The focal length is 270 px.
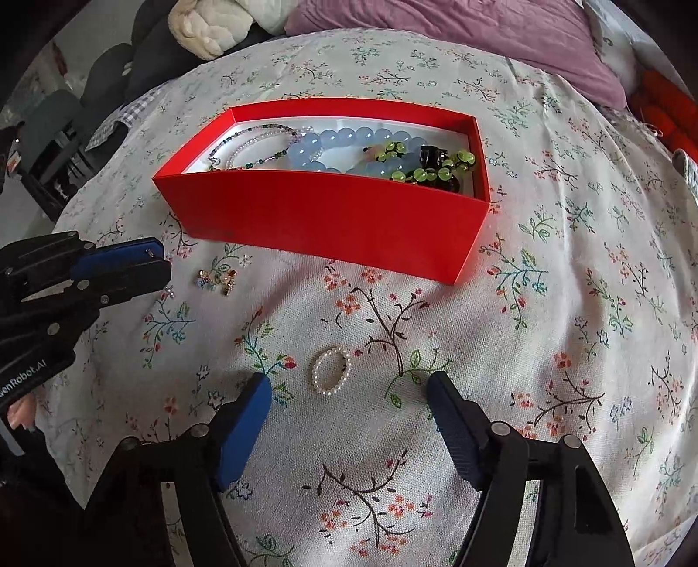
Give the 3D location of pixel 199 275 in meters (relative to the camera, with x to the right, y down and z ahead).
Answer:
(-0.099, -0.021, 0.156)

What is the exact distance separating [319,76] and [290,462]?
0.398 m

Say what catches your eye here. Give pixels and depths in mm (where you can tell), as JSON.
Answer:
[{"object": "small pearl ring", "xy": [315, 371]}, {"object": "red box", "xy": [327, 214], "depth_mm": 116}, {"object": "pale blue bead bracelet", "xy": [332, 140]}]

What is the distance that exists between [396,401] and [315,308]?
60mm

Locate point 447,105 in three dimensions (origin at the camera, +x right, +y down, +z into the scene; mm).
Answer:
(100, -208, 205)

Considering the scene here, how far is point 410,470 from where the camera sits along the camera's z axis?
9.6 cm

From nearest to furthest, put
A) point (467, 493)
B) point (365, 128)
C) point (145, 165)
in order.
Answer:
point (467, 493) < point (365, 128) < point (145, 165)

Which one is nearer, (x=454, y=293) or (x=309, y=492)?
(x=309, y=492)

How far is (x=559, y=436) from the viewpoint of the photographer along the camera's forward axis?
0.092m

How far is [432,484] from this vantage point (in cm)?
9.2

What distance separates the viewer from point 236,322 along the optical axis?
13.7cm

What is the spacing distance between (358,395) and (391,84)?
321 millimetres

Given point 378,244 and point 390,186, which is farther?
point 378,244

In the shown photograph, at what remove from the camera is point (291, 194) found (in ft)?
0.362

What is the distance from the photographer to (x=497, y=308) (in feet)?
0.405

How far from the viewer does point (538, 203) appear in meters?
0.154

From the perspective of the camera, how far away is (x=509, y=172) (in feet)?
0.552

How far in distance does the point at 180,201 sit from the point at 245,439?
139 millimetres
